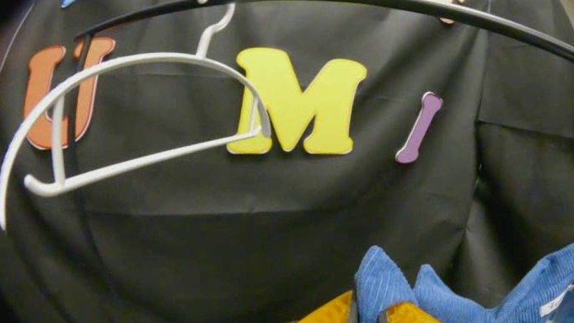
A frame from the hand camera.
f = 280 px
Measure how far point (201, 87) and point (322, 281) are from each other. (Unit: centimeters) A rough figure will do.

Estimated: 74 centimeters.

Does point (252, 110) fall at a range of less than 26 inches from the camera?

Yes.

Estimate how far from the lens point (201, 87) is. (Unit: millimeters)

Around 571 millimeters.

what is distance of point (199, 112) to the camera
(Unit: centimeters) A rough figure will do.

Close to 58 centimeters.

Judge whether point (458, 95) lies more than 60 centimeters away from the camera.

Yes.

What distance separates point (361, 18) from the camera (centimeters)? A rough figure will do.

Roughly 62 centimeters.

